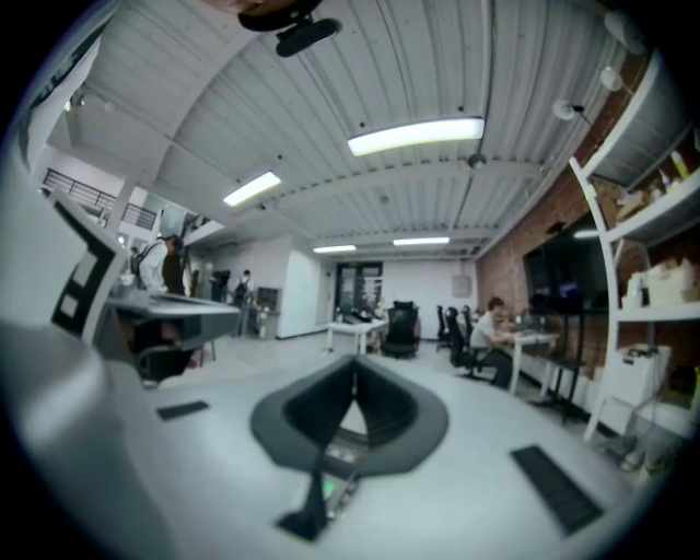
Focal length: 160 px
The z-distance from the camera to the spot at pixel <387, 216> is 3.30 m.
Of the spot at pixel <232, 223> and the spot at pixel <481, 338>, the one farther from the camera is the spot at pixel <232, 223>.
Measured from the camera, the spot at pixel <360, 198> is 2.78 m away.
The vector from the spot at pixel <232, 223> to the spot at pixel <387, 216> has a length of 3.61 m.
